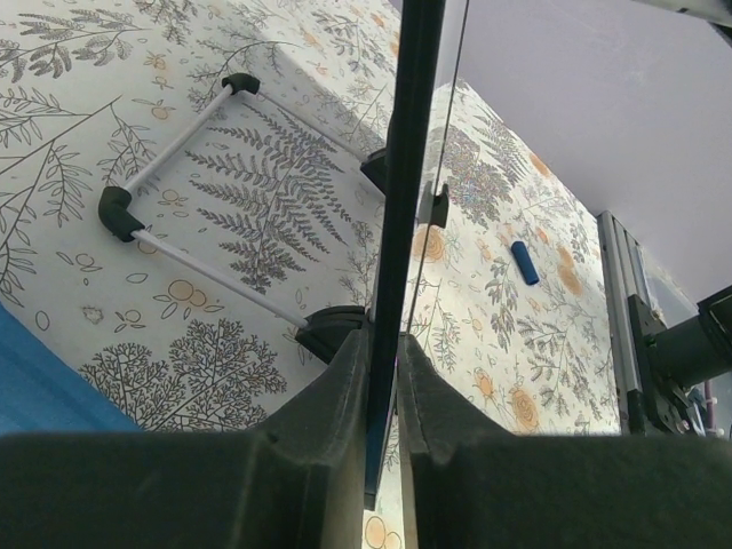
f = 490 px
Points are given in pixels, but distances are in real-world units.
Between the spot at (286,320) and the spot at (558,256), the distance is 0.382 m.
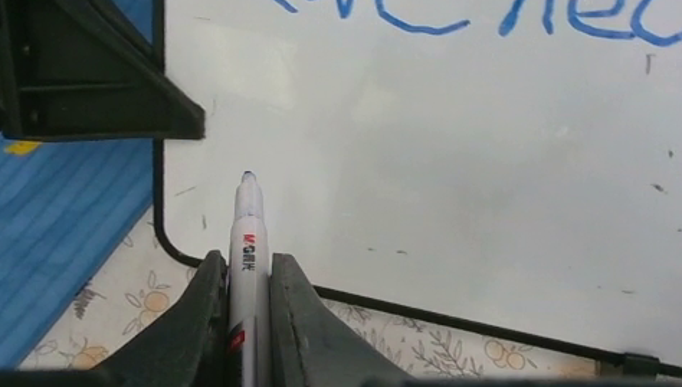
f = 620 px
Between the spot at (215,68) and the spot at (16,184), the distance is 0.158 m.
